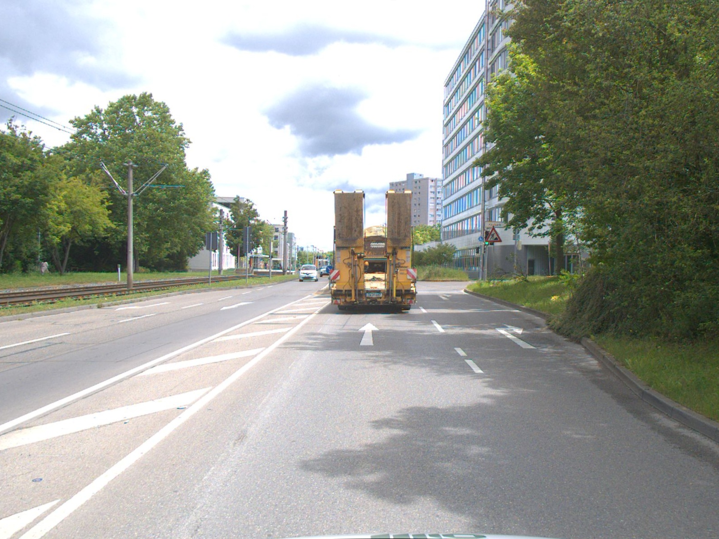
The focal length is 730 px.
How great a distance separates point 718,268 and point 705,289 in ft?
2.70

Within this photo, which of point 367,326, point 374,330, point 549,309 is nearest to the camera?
point 374,330

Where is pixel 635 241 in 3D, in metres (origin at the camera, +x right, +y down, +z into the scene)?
(4.78, -0.46, 12.38)

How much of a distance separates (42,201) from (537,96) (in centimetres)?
3869

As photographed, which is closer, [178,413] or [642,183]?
[178,413]

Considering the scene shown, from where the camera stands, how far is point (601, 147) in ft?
35.7

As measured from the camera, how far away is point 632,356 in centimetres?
1018

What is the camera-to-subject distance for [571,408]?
7788 mm

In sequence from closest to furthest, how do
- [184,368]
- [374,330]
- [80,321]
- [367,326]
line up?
[184,368]
[374,330]
[367,326]
[80,321]

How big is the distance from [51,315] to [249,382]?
12.9m

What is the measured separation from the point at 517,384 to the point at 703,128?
4.83 m

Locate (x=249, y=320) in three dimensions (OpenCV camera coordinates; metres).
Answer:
(-2.72, 1.22, 18.16)

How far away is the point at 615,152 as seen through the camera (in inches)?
482

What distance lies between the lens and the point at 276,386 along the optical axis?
28.9 feet

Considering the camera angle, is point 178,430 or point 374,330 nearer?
point 178,430

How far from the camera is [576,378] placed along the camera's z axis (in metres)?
9.69

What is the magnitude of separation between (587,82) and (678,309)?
12.2 feet

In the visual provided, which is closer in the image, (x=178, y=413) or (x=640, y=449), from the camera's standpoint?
(x=640, y=449)

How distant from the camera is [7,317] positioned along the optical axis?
1888 cm

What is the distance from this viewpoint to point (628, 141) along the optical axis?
10.8 meters

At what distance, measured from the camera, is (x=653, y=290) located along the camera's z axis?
11904mm

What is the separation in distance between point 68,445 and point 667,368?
23.1 feet

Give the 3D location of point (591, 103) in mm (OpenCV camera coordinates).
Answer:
(3878, -2638, 11971)
